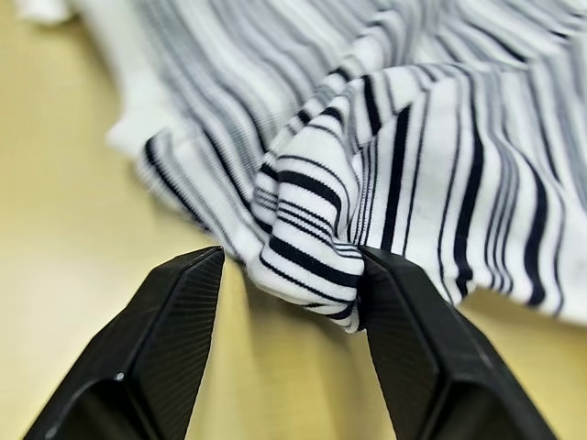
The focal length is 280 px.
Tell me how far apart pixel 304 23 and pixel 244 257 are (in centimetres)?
11.0

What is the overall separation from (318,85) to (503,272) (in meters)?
0.100

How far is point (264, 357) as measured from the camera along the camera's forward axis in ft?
0.320

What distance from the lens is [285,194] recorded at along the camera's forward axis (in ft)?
0.285

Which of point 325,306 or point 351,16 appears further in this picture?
point 351,16

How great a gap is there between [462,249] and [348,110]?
0.212 feet

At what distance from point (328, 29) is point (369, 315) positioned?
0.407 ft

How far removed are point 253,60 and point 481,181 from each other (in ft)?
0.338

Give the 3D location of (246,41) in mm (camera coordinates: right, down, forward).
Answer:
(-21, -86, 123)

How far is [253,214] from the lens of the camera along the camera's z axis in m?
0.103

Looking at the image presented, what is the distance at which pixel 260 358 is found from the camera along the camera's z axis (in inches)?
3.84

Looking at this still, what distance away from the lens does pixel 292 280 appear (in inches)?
3.24

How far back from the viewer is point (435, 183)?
0.101 m

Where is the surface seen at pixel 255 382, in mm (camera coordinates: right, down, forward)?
(-13, 50, 96)

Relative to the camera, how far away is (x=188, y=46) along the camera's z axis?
0.389 feet

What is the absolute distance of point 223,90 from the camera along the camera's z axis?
0.113 metres

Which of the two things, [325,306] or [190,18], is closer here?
[325,306]

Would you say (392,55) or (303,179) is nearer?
(303,179)

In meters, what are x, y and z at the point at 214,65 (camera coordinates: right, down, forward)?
(-0.033, -0.072, 0.118)

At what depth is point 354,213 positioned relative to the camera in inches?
4.06
